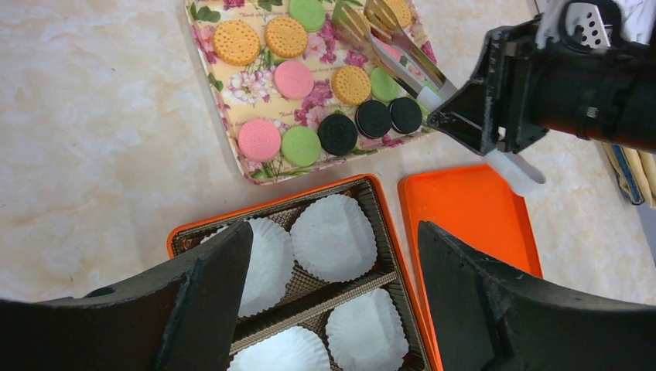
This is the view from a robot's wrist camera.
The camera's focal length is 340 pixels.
[request] In a left-right flipped copy of this picture, which side would the black cookie @ (338, 131) be on relative to the orange cookie @ (235, 40), left or right? Format: JSON
[reply] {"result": "left"}
[request] In a mirrored copy of this image, which would be further left, the black cookie @ (338, 131) or the orange cookie @ (235, 40)? Format: JSON
[reply] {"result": "the black cookie"}
